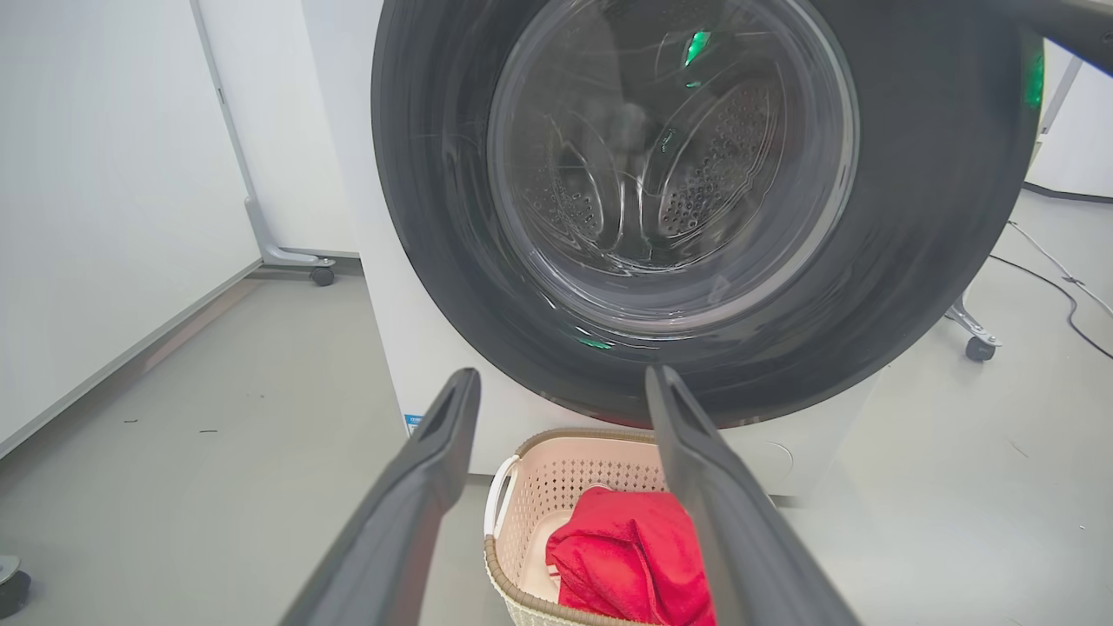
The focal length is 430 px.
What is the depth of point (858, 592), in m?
0.468
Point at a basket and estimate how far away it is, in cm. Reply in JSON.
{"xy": [569, 459], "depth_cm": 50.5}
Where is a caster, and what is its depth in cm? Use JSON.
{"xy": [979, 350], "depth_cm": 86.8}
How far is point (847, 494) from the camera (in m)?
0.581
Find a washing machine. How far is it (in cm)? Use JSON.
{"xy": [685, 183], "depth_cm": 39.3}
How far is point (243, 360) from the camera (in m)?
0.800
